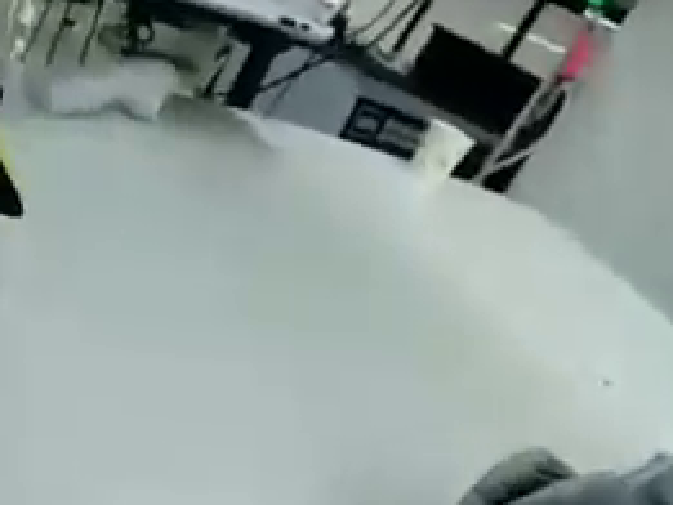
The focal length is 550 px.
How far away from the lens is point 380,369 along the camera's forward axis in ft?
0.951

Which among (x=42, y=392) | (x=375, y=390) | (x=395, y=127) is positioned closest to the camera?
(x=42, y=392)

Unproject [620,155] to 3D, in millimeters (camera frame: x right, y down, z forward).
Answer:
(1380, -529, 2456)

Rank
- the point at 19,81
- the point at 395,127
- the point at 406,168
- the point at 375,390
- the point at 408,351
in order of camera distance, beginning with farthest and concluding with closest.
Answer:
1. the point at 395,127
2. the point at 406,168
3. the point at 19,81
4. the point at 408,351
5. the point at 375,390

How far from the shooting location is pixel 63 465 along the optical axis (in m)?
0.153

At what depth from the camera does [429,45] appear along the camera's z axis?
3786 millimetres

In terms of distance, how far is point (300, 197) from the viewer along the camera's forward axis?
0.469m

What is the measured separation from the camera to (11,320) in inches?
7.68

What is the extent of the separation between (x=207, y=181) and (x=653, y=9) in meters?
2.831

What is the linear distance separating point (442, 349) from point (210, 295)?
15.5 centimetres

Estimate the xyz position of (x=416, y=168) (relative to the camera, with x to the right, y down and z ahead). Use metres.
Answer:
(0.110, -0.120, 0.768)

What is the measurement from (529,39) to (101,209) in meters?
3.830

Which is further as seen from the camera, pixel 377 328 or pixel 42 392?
pixel 377 328

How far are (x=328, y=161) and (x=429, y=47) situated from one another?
138.24 inches

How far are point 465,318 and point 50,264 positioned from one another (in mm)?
293

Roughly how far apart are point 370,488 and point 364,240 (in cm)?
26.4

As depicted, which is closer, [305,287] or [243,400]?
[243,400]

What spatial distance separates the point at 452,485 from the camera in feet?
0.749

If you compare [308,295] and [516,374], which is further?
[516,374]

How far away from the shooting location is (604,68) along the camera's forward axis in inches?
98.22

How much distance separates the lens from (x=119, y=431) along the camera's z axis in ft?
0.580

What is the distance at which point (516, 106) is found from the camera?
3.017m

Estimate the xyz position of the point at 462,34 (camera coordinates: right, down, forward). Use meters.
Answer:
(0.888, -1.709, 3.930)
